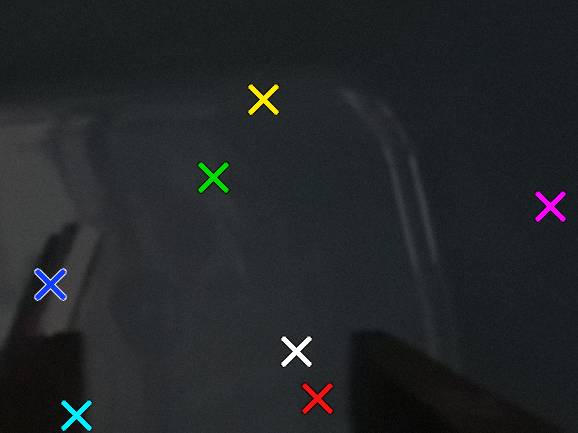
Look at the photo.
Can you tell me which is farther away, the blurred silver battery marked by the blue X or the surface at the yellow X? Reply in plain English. The surface at the yellow X is further.
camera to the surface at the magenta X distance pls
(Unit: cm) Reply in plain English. Somewhere near 32.1 centimeters.
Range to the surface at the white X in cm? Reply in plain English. It's roughly 31.7 centimeters from the lens.
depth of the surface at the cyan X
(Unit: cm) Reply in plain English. 9.5 centimeters.
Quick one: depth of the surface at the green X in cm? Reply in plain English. 30.8 centimeters or so.
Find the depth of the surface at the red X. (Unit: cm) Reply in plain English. Roughly 31.9 centimeters.
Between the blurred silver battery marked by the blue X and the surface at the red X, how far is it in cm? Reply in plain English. The distance is about 11.2 centimeters.
